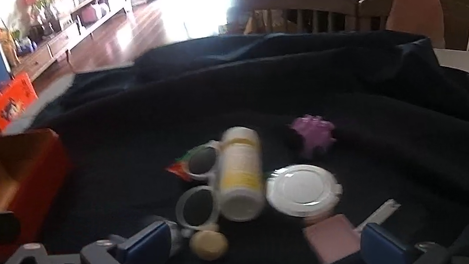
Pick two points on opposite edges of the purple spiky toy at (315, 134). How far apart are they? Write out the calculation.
Physical size ≈ 4.6 cm
Opposite edges: (307, 115), (323, 151)
Size in pixels = √((323 - 307)² + (151 - 115)²) = 39 px
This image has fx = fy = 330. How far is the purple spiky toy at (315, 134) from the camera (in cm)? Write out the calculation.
Depth = focal length × physical size / size in pixels = 330 × 4.6 / 39 = 38.9 cm
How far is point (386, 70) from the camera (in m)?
0.47
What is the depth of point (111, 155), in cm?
42.9
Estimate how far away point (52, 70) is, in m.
2.65
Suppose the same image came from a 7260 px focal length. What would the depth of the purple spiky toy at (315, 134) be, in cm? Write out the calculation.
Depth = focal length × physical size / size in pixels = 7260 × 4.6 / 39 = 856.3 cm
